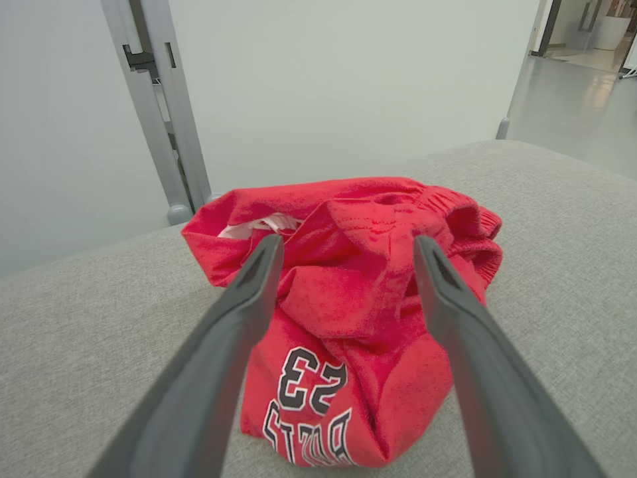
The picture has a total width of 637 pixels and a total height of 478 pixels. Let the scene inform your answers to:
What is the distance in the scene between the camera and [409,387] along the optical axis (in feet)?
0.434

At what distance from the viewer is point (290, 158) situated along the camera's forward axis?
67.5 cm

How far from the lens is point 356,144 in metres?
0.743

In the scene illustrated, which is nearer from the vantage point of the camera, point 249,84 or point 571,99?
point 249,84

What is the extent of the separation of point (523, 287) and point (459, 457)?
14.3 centimetres

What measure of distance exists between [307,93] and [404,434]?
0.612 meters

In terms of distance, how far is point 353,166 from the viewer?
2.543 feet

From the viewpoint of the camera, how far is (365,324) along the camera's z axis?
146 millimetres

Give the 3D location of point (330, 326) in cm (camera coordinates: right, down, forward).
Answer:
(0.6, 4.1, 15.2)

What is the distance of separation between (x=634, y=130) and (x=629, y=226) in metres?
2.049

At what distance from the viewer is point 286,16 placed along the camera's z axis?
52.6cm

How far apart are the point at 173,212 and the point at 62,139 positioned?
195mm

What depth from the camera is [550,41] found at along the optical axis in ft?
10.755

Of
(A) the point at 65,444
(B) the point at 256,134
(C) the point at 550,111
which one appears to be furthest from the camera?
(C) the point at 550,111

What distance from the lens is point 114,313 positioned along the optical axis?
23.6 cm

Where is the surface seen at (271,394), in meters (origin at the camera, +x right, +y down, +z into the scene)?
(-0.021, 0.072, 0.151)

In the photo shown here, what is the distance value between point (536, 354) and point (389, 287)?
0.433 feet

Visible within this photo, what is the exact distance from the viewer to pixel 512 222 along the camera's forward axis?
31.4 centimetres

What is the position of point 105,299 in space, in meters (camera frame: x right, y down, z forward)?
(-0.160, 0.046, 0.249)

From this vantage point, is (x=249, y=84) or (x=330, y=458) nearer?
(x=330, y=458)

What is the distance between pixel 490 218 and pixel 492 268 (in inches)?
1.44

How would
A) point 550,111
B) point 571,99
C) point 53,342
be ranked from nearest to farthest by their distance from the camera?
point 53,342
point 550,111
point 571,99

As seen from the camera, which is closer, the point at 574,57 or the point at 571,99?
the point at 571,99
